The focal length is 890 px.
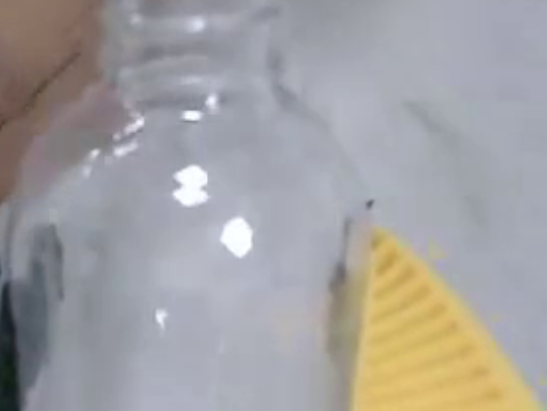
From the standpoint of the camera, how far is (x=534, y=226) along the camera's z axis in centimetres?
19.3

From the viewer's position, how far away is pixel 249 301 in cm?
12.8

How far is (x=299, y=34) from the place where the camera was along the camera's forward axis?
196mm

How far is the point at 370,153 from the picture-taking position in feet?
0.637

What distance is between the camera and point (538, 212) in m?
0.193

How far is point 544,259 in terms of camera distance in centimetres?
19.3

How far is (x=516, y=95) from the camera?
7.64 inches

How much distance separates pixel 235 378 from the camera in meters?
0.128

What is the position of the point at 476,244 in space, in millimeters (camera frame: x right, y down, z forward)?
(41, 7, 193)

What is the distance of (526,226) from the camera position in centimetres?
19.3
